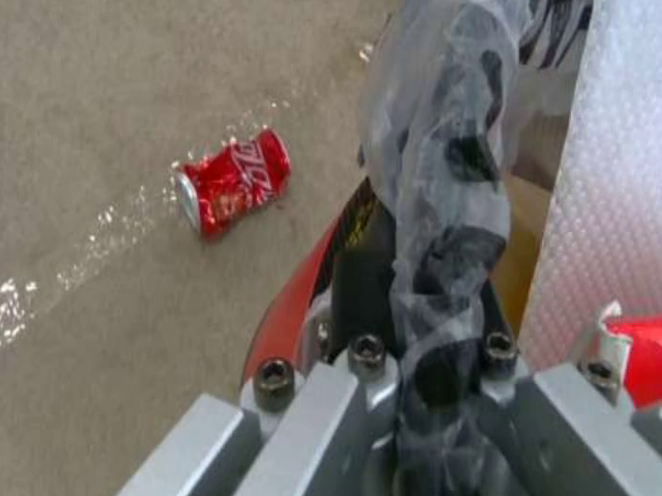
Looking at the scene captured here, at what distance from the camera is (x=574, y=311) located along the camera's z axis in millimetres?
130

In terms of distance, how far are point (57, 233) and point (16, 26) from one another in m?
0.213

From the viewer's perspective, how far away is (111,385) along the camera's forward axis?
1.473ft

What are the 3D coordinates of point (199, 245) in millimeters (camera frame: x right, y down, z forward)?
(-144, -2, 526)

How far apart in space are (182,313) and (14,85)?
0.885 feet

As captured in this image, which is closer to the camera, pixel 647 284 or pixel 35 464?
pixel 647 284

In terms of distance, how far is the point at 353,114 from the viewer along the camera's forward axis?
0.665m

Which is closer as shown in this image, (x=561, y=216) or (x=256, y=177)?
(x=561, y=216)

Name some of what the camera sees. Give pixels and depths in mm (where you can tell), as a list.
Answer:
- trash bin (294, 316)
- red can (231, 181): 536 mm

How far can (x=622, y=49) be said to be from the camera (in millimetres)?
105

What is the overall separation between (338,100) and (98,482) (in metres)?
0.452

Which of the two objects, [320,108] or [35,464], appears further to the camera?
[320,108]

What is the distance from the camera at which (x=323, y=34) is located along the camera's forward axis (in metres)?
0.706

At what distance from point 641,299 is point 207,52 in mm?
593

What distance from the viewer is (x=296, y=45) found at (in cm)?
68.1

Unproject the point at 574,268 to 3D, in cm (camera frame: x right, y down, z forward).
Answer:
(6.8, 0.4, 12.5)

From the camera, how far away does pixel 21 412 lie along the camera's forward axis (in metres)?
0.420

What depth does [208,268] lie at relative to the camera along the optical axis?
0.519m
